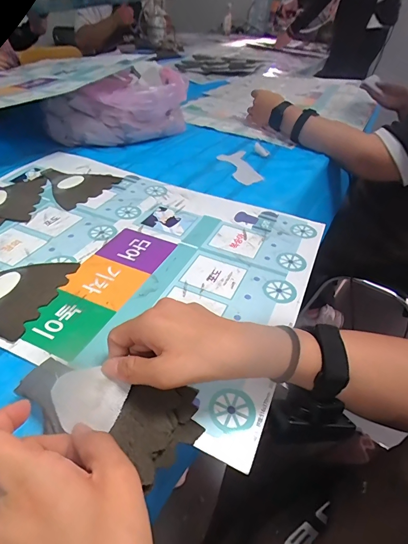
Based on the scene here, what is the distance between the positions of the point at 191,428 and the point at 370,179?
26.56 inches

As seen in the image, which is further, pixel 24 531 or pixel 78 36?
pixel 78 36

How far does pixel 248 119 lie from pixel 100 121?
1.223 ft

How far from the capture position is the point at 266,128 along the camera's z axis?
0.814 m

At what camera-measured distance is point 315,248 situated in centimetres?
46.8

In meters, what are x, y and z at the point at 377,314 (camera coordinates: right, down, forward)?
(0.490, 0.119, 0.935)

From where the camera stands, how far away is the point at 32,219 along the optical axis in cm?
49.3

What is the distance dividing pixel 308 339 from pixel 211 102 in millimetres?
929

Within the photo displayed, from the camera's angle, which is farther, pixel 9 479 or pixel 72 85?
pixel 72 85

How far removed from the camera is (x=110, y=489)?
185mm

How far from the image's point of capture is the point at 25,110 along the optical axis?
0.700m

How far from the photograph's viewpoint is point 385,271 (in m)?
0.859

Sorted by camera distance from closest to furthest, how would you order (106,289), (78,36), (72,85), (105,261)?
1. (106,289)
2. (105,261)
3. (72,85)
4. (78,36)

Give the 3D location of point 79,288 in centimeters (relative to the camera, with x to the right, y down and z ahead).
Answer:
(-14.5, 1.9, 38.6)

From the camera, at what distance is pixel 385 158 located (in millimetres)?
659

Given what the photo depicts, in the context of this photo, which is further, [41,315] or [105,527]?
[41,315]

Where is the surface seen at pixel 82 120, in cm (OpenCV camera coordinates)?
(-24.8, -30.9, 67.8)

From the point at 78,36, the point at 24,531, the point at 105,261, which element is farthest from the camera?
the point at 78,36

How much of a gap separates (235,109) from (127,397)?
0.906 metres

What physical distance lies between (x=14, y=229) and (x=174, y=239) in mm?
226

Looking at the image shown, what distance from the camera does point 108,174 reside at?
0.612m

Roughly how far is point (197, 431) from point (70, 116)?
663 mm

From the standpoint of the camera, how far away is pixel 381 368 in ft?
0.920
